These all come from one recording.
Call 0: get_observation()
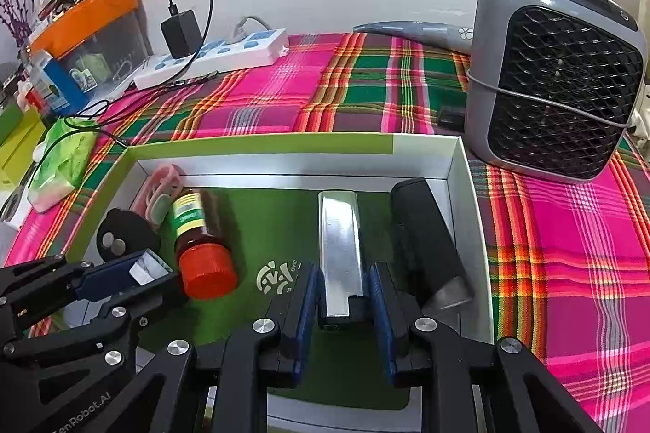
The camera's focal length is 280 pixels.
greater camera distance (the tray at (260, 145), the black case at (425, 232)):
the tray
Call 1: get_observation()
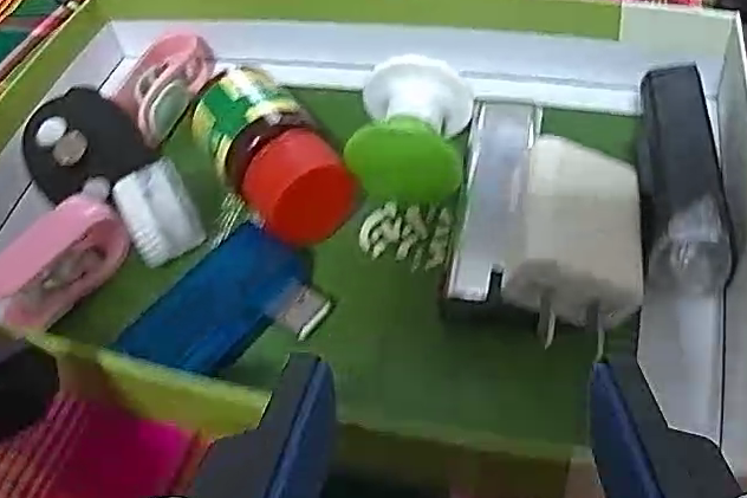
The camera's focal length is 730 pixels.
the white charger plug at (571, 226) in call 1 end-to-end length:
4.5 centimetres
